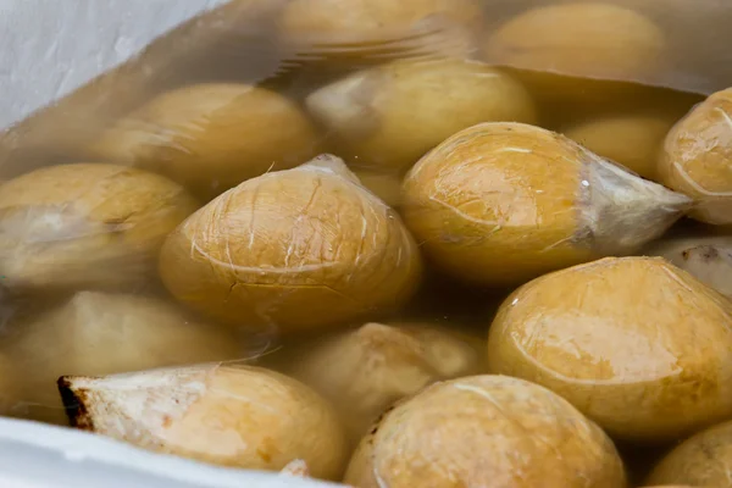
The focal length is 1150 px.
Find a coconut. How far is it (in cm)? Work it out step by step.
Pixel: (212, 415)
Edge pixels: (61, 393), (342, 434)
Span in pixels = √((342 - 61)² + (434 - 393)²) = 284 px
Real span ≈ 13.0 cm
Distance from the camera = focal length × real span / span in pixels = 1150 × 13.0 / 284 = 52.6 cm
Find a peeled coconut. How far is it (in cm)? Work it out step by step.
Pixel: (528, 204)
Edge pixels: (404, 199), (682, 209)
Span in pixels = √((682 - 404)² + (209 - 199)²) = 278 px
Real span ≈ 15.1 cm
Distance from the camera = focal length × real span / span in pixels = 1150 × 15.1 / 278 = 62.5 cm
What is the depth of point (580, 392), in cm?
53.7
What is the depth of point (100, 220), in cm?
64.9
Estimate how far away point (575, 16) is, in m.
0.82
